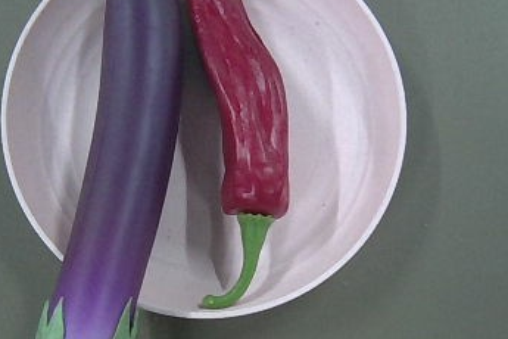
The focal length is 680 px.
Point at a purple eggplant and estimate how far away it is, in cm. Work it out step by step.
Pixel: (86, 333)
Edge pixels: (76, 211), (157, 228)
Span in the image = sqrt((157 - 76)^2 + (228 - 211)^2) = 83 px
Actual span ≈ 3.6 cm
Distance from the camera = focal length * actual span / span in the image = 680 * 3.6 / 83 = 29.5 cm
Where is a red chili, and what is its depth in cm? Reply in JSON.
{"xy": [239, 64], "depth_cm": 33.1}
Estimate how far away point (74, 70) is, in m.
0.358
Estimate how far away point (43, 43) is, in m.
0.346
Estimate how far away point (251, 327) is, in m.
0.356
